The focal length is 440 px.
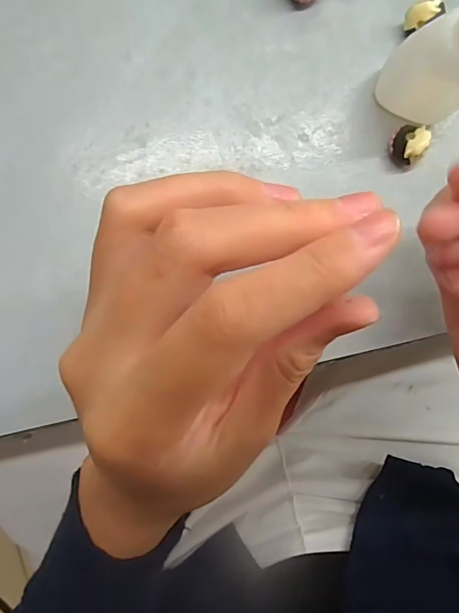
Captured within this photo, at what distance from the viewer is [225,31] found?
0.186 meters

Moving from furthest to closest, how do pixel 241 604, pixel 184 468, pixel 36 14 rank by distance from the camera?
pixel 241 604
pixel 36 14
pixel 184 468

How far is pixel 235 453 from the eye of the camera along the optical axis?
13.2 centimetres

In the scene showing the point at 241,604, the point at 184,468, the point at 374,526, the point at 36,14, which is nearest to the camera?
the point at 184,468

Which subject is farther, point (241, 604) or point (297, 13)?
point (241, 604)

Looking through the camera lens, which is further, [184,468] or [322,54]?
[322,54]

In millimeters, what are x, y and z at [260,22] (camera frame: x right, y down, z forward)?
(14, -123, 185)

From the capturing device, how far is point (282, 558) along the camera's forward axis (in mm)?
308

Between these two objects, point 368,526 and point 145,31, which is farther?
point 368,526

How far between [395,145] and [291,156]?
0.046m

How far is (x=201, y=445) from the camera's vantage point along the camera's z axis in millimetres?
122

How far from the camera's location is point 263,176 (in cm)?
19.2

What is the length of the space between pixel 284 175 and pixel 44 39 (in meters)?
0.112

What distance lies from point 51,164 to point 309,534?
0.298 meters

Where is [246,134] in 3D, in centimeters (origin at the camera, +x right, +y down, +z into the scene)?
(0.8, -7.5, 18.9)

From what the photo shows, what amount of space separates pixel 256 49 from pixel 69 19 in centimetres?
7.8

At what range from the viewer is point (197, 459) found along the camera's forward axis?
0.122m

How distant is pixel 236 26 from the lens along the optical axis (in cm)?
18.6

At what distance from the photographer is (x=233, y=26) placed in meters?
0.186

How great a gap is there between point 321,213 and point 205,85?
0.118 m

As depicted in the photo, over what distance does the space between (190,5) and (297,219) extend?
0.467 ft

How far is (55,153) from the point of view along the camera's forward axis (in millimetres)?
187

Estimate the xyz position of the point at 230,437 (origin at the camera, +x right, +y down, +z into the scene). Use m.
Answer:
(0.001, 0.038, 0.129)
